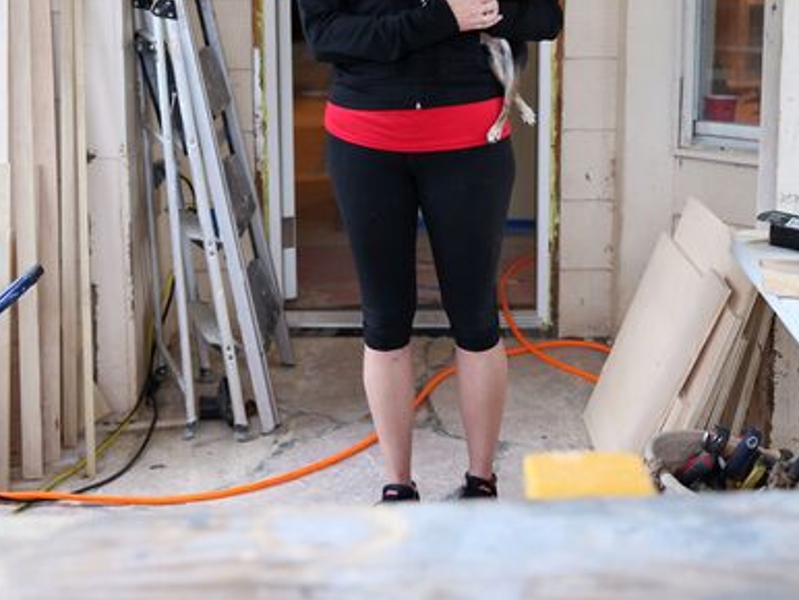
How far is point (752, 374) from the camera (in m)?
2.891
